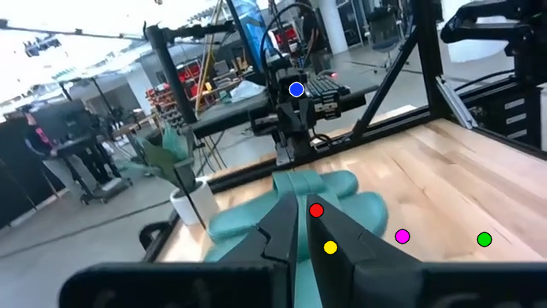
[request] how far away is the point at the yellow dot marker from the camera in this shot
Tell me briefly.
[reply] Close to 2.8 in.
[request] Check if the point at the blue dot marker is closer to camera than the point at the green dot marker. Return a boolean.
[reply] False
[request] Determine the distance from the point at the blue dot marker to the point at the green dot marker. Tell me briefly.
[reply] Best guess: 15.7 in.
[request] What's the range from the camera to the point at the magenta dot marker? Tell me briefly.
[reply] Close to 16.2 in.
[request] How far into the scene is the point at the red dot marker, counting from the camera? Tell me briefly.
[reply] It's 3.5 in away.
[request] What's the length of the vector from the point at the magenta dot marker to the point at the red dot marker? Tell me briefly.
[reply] Around 15.1 in, point to point.
